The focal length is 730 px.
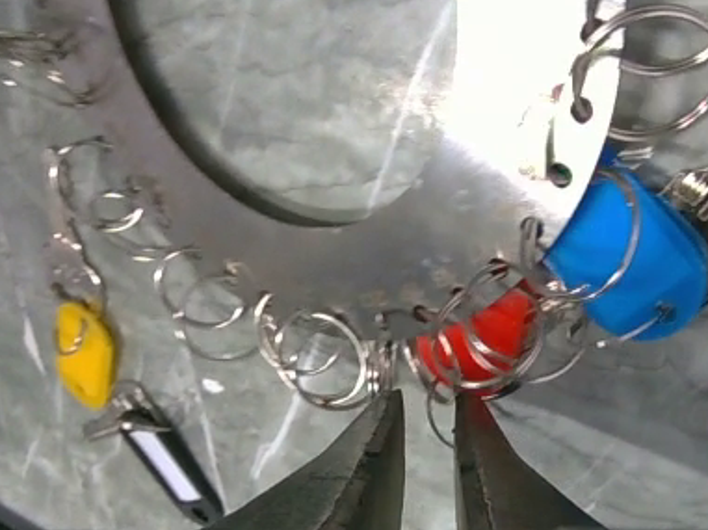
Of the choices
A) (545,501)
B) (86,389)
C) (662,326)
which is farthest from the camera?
(86,389)

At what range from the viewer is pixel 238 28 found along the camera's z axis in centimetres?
15.7

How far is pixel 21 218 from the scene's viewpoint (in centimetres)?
23.6

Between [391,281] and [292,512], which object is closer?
[292,512]

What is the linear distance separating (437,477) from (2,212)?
158mm

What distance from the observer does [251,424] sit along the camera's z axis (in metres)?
0.21

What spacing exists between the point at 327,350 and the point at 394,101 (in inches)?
2.62

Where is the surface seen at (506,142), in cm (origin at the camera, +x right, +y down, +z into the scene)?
(2.6, -2.1, 12.5)

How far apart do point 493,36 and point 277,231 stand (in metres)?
0.07

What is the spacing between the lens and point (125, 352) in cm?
23.6

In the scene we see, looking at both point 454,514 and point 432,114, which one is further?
point 454,514

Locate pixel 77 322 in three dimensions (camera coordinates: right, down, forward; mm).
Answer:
(-83, 18, 234)

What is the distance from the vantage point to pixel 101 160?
20.2 centimetres

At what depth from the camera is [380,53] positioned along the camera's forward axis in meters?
0.14

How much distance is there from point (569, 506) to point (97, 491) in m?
0.25

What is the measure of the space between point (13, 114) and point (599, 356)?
6.69 inches

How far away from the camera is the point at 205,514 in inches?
9.79

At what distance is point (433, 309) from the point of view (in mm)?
149

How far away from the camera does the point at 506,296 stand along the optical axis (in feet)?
0.45

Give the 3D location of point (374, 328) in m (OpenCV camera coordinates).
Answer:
(0.005, 0.014, 0.163)

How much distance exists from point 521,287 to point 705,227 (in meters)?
0.03

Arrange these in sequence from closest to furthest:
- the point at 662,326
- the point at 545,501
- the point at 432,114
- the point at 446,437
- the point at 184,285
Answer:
the point at 545,501
the point at 662,326
the point at 432,114
the point at 446,437
the point at 184,285

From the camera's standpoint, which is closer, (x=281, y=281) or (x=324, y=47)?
(x=324, y=47)
